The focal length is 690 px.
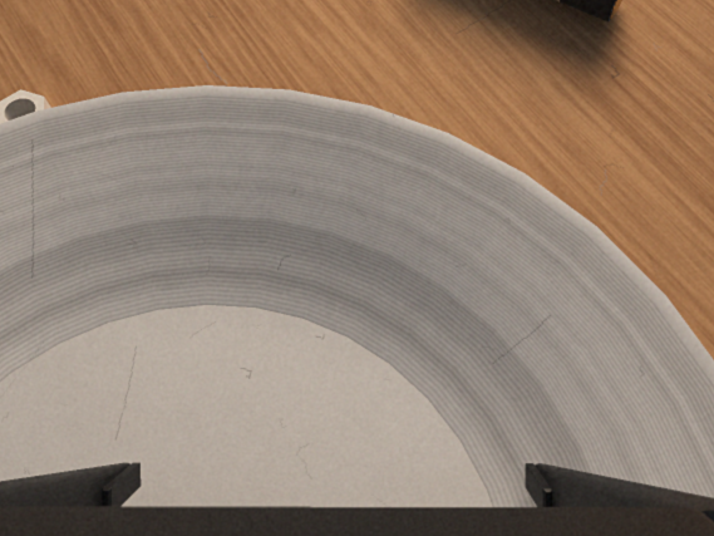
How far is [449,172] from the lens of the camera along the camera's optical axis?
0.531 ft

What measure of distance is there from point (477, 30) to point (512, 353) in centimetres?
10.8

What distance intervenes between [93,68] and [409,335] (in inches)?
4.96

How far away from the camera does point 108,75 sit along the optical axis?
206mm

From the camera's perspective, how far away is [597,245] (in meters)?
0.15

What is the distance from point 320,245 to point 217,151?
34 mm

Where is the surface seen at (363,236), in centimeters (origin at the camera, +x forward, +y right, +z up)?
(16.6, 0.2, 0.8)

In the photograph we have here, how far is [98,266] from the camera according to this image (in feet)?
0.55

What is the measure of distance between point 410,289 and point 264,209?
0.04 m

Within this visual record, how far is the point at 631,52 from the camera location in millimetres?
206

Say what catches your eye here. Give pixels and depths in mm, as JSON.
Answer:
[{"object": "nut", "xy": [19, 106], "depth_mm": 196}]

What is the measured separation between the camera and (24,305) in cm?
16.5

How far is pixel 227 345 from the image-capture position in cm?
16.3

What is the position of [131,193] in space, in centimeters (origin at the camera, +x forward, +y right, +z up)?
(17.0, -5.5, 1.8)

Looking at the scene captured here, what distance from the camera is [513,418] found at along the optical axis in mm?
150
